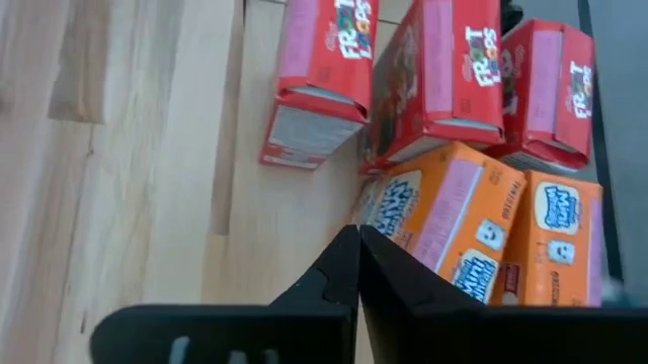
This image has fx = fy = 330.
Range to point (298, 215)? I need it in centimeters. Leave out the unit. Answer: 24
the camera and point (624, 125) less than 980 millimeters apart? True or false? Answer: false
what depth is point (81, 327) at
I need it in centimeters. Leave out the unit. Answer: 24
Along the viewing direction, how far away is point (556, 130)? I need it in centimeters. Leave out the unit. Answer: 16
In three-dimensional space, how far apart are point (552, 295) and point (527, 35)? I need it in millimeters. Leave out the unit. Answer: 129
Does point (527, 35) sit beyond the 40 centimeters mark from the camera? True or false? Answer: false
